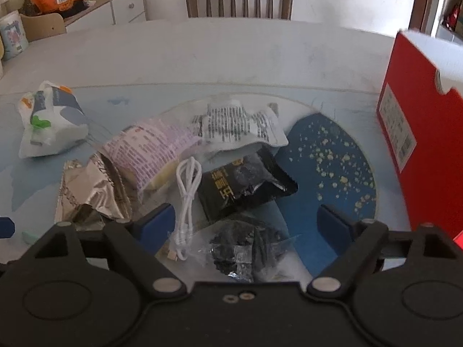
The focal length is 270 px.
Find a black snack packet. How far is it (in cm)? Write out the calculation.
Position in the image: (252, 180)
Endpoints: (200, 199), (281, 169)
Apparent span = √((281 - 200)² + (199 - 169)²) = 86 px
Physical span ≈ 6.4 cm
Distance = focal length × physical span / apparent span = 270 × 6.4 / 86 = 20.1 cm
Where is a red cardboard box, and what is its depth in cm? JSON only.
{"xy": [449, 146], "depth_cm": 14.7}
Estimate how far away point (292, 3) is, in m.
1.09
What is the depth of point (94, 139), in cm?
26.8
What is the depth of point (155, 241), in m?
0.11
